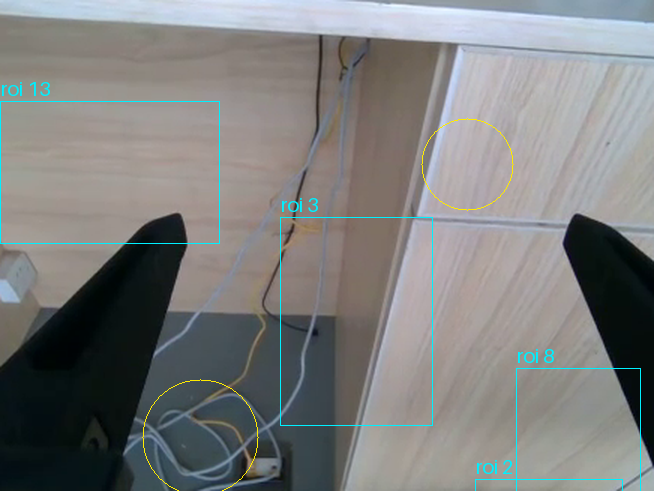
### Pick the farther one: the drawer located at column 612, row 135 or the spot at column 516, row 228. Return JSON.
{"value": "spot at column 516, row 228"}

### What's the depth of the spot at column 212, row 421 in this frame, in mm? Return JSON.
{"value_mm": 1139}

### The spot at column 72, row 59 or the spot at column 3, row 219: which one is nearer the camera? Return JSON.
{"value": "spot at column 72, row 59"}

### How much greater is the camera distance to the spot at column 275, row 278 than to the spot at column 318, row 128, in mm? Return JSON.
{"value_mm": 316}

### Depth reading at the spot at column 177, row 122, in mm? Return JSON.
{"value_mm": 910}

